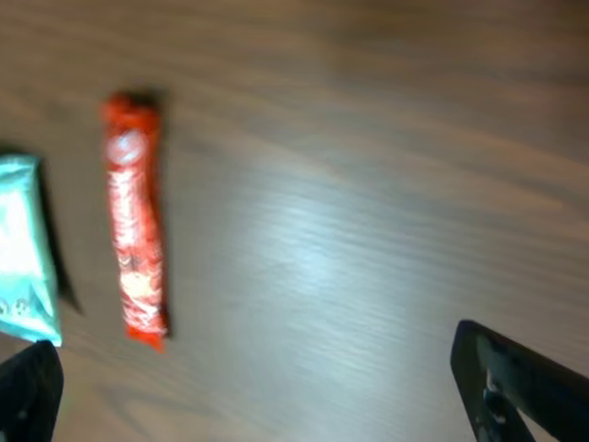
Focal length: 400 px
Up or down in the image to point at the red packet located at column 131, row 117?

up

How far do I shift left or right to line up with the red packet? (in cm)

left: 5.5 cm

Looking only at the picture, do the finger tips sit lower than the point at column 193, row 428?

no

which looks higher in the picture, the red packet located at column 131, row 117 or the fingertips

the red packet located at column 131, row 117

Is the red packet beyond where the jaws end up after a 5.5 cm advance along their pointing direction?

yes

